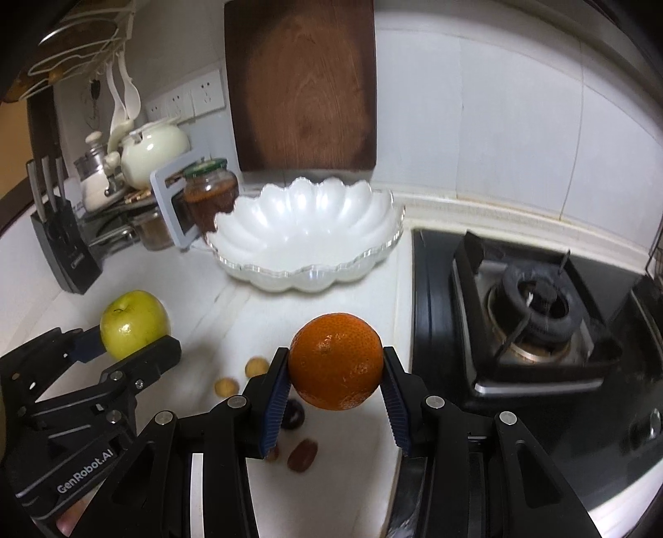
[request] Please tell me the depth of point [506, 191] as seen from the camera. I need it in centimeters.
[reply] 37.8 centimeters
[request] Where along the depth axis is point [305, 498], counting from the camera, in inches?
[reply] 5.7 inches
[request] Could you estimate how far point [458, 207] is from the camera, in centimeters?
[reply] 41.8 centimeters
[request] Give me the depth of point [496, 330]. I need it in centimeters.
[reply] 23.9 centimeters
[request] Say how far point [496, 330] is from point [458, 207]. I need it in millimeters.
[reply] 268 millimeters
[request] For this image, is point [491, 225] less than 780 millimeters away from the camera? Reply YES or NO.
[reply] YES
